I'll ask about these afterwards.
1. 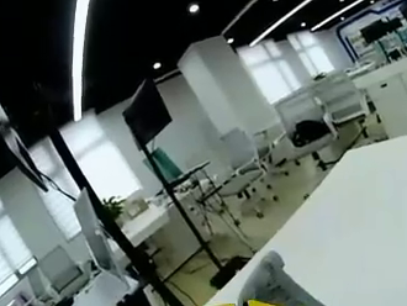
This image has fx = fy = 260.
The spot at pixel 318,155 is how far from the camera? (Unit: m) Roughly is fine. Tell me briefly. The camera is 2.4 meters from the spot at pixel 318,155.
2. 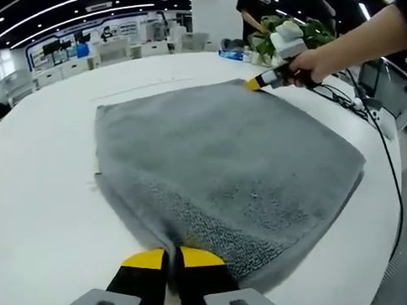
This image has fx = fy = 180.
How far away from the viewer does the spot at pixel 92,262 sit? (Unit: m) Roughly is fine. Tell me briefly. Around 0.1 meters.
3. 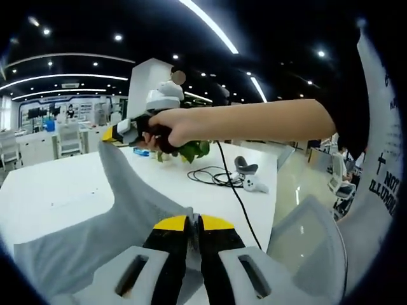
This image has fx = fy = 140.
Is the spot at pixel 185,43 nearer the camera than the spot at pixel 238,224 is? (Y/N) N
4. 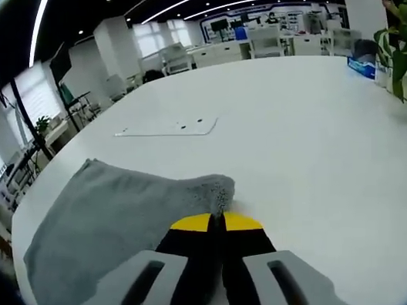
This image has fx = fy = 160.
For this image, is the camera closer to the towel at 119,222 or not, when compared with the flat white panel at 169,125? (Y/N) Y
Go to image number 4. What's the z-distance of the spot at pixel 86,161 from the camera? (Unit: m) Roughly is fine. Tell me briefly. About 0.3 meters from the camera.
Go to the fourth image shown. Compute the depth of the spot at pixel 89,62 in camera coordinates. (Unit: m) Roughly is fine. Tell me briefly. It's 3.2 meters away.
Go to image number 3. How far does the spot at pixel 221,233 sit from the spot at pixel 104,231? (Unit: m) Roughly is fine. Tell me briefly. About 0.3 meters.
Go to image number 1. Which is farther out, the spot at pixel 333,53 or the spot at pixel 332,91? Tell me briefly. The more distant is the spot at pixel 333,53.
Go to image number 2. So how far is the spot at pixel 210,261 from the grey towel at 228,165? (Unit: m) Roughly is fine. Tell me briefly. Somewhere around 0.1 meters.
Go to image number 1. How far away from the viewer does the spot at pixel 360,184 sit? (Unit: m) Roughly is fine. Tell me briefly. Roughly 0.6 meters.
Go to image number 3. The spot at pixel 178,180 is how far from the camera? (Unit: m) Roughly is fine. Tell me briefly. 0.6 meters, roughly.
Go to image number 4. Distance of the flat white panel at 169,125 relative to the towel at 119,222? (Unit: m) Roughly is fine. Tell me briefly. Around 0.2 meters.
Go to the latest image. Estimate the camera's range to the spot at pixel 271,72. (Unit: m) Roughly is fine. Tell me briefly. Around 0.4 meters.
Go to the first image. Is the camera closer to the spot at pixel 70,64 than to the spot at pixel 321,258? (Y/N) N
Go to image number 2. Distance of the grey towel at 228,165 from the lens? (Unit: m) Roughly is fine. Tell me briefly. Depth: 0.2 meters.
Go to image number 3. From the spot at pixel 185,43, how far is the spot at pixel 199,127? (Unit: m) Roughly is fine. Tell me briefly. Somewhere around 3.4 meters.
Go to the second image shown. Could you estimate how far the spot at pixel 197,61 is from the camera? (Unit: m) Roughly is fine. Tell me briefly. 0.7 meters.
